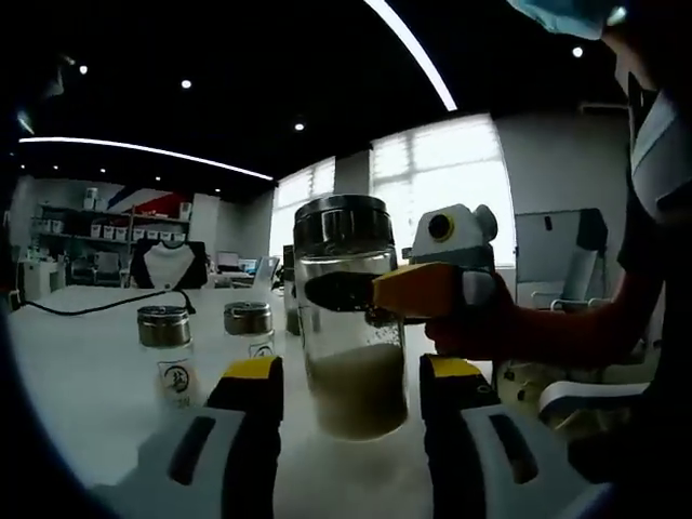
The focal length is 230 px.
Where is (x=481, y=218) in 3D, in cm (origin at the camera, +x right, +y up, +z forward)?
(12.5, 3.8, 19.5)

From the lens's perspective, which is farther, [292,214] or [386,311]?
[292,214]

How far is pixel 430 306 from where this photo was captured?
0.10 meters

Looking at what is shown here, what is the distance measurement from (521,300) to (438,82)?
82.48 inches

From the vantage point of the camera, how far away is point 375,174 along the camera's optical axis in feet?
9.56

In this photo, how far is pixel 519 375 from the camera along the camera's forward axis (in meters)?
1.26

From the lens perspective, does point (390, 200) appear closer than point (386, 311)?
No

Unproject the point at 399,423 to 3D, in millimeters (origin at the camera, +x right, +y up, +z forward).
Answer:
(24, -86, 94)

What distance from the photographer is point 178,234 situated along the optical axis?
379.9 centimetres

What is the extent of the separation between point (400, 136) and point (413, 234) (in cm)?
136.7

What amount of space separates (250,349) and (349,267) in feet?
0.42

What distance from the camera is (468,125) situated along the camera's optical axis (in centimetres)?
212.5

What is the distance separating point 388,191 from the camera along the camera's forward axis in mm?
2782

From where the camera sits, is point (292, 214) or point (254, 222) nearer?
point (292, 214)

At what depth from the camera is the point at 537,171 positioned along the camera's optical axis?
1.59 metres

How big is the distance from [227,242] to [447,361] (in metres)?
5.61

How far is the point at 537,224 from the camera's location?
1461 millimetres

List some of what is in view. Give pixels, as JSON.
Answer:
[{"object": "white table", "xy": [77, 367]}]
